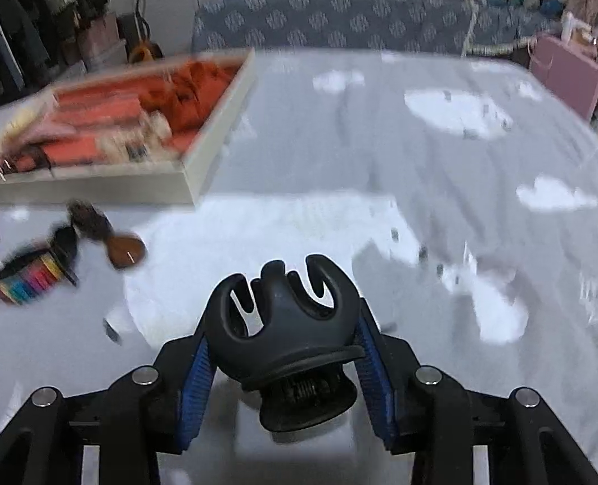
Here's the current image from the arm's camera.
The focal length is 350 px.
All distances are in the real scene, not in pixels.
the spot at pixel (541, 38) / the spot at pixel (171, 47) distance:
327.4 centimeters.
distance to the spot at pixel (541, 38) minus distance to the spot at pixel (529, 267):
99.9 centimeters.
nearer the camera, the spot at pixel (176, 296) or the spot at pixel (171, 47):
The spot at pixel (176, 296).
the spot at pixel (310, 122) depth:
29.0 centimeters.
line length the spot at pixel (494, 136) to the spot at pixel (537, 176):
5.9 centimeters.
Euclidean the spot at pixel (529, 267)–the spot at pixel (310, 122):
21.0 centimeters.
distance from camera to the spot at pixel (494, 136):
26.3 centimeters.
the spot at pixel (537, 176) z-depth:
22.5 centimeters.
